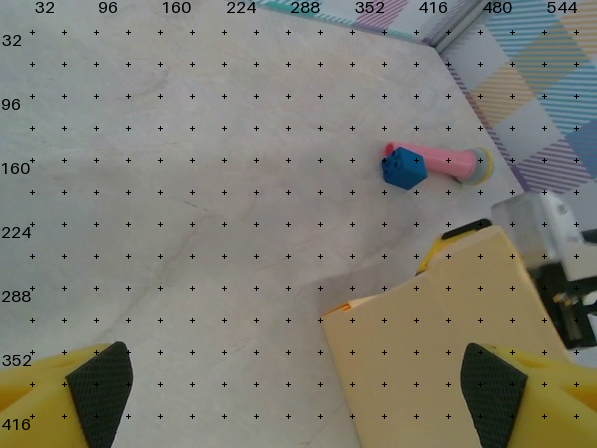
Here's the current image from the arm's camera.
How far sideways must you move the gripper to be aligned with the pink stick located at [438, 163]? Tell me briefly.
18.9 centimeters to the right.
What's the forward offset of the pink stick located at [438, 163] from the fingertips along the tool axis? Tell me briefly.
The pink stick located at [438, 163]: 39.1 centimeters.
